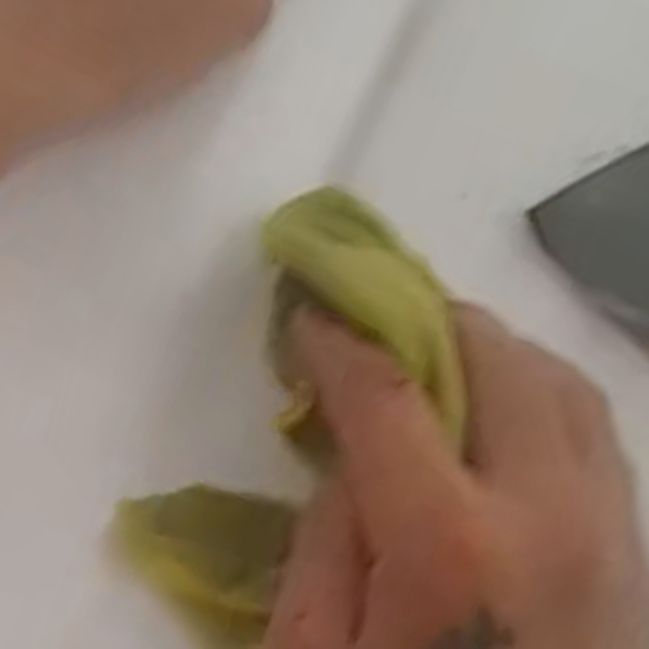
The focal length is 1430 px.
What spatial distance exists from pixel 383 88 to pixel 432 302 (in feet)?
0.456

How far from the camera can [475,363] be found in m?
0.337

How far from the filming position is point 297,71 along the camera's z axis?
1.528 ft

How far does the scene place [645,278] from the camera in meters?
0.407

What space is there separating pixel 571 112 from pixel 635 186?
56 millimetres

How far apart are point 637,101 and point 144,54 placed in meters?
0.162

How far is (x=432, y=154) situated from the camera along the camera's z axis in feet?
1.485

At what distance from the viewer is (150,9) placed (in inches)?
15.95

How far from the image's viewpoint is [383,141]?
0.456 meters

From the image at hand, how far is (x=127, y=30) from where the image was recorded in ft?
1.312

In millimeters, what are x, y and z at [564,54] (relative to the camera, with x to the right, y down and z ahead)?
(81, -90, 482)

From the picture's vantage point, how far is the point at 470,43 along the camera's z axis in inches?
18.98

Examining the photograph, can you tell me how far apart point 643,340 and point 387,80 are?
130 mm

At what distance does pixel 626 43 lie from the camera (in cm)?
48.4

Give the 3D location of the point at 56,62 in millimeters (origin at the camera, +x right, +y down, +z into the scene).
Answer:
(-69, -67, 385)

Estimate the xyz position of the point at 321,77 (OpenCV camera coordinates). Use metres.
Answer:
(-0.001, -0.078, 0.467)
